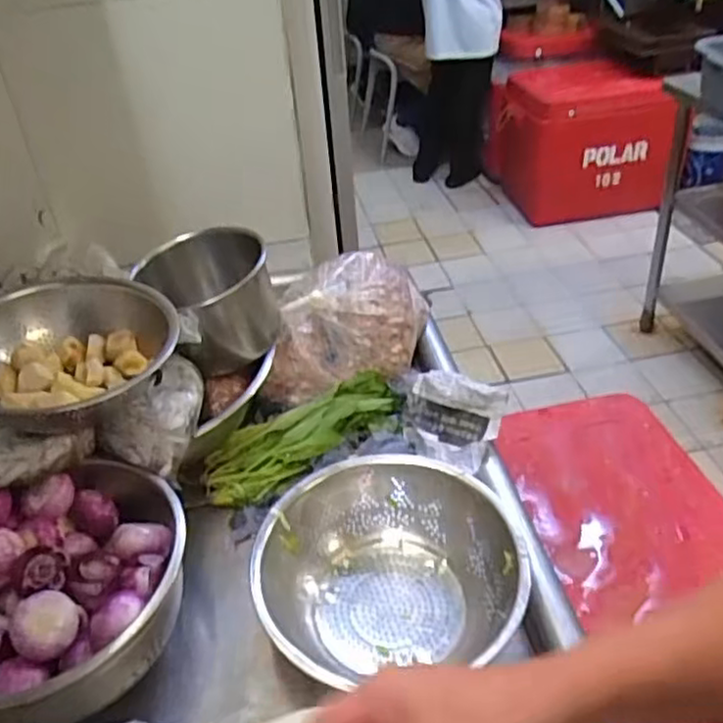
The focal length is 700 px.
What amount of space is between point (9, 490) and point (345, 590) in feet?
1.136

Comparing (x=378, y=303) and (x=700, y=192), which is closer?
(x=378, y=303)

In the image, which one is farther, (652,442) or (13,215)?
(652,442)

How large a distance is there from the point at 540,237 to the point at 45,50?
2.136m

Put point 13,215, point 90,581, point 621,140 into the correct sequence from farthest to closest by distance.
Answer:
point 621,140 → point 13,215 → point 90,581

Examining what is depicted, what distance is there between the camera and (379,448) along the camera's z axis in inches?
34.38

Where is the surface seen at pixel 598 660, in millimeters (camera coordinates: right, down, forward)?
(130, 164, 396)

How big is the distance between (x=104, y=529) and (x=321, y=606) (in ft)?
0.764

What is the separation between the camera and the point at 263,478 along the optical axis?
2.712ft

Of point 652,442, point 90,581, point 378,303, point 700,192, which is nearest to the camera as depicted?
point 90,581

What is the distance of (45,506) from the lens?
681mm

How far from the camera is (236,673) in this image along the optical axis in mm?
675

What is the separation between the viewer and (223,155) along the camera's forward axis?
50.69 inches

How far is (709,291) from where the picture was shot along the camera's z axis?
7.023 feet

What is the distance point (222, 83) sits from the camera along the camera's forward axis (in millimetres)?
1117

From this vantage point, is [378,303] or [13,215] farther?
[13,215]

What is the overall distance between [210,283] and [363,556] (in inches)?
15.20

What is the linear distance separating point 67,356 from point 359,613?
1.348 feet

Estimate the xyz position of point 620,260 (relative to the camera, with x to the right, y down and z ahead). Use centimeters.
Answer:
(96.7, -38.1, 262.0)

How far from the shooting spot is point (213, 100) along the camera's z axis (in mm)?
1157

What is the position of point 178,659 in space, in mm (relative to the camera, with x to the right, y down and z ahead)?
(-178, 289, 684)

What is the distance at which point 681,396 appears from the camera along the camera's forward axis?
2.074 meters

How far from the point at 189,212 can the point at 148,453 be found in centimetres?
82.5
